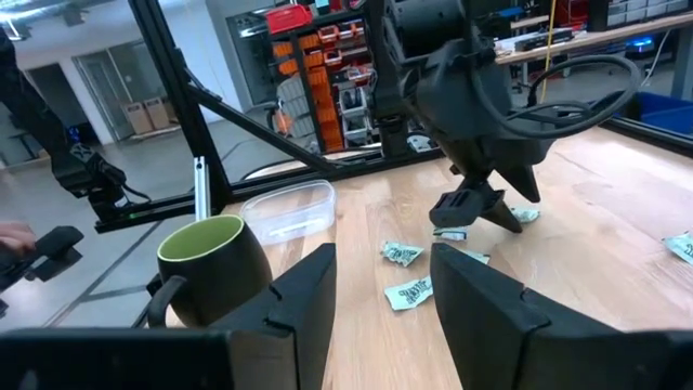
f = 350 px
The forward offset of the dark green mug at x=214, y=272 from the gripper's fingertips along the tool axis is 18 centimeters.
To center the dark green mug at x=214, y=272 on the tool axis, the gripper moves 13 centimeters to the left and 12 centimeters down.
